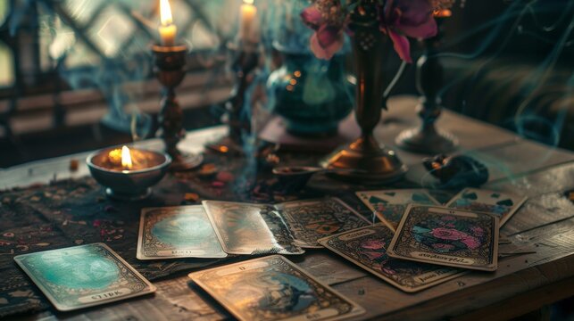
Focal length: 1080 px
Prompt: If I set the teal tarot card located at (x=82, y=275) beside the small dark object on table, which one is bigger?
Response: the teal tarot card

Prompt: Along whichever side is longest, how long is the ornate candle holder located at (x=428, y=103)? I need it in inches.
Response: 6.3 in

Prompt: Along its longest axis, how long is the tarot card located at (x=383, y=265)? I need it in inches.
Response: 4.7 in

Prompt: Estimate the real-world distance between the candle in bowl located at (x=128, y=171) and the small dark object on table located at (x=457, y=171). I need it in inches.
Response: 13.5 in

Prompt: Tell me the actual length of the candle in bowl located at (x=128, y=171). I need it in inches.
Response: 3.0 in

